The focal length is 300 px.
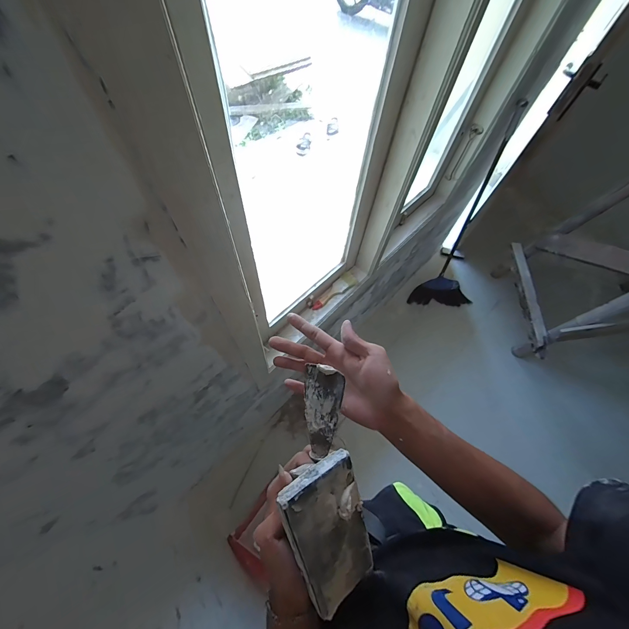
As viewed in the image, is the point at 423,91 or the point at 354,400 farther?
the point at 423,91

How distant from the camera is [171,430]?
612mm

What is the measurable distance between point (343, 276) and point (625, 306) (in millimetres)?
1098

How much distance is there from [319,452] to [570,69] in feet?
5.31

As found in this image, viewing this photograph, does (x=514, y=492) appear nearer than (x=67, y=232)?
No

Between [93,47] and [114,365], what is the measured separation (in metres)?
0.30

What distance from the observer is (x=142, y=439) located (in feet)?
1.79

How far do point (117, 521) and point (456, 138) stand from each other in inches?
57.84

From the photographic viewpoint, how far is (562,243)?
53.64 inches

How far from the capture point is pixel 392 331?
1728mm

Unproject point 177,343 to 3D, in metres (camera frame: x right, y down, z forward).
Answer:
(-0.194, 0.042, 0.419)

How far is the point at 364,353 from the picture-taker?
358mm

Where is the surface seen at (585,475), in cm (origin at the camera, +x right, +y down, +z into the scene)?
(140.0, 83.1, 153.0)

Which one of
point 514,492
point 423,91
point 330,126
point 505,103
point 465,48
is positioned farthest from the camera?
point 330,126

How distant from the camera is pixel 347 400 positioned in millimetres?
367

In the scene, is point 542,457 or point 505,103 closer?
point 505,103

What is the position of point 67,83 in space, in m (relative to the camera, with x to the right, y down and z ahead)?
(-0.141, -0.131, 0.169)

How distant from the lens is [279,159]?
7.483ft

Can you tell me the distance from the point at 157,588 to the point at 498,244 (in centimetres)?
199.2

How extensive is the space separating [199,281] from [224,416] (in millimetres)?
570

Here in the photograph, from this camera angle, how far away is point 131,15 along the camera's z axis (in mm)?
172

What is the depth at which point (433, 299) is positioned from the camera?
172.4cm

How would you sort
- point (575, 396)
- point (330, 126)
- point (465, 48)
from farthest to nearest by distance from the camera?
point (330, 126) > point (575, 396) > point (465, 48)
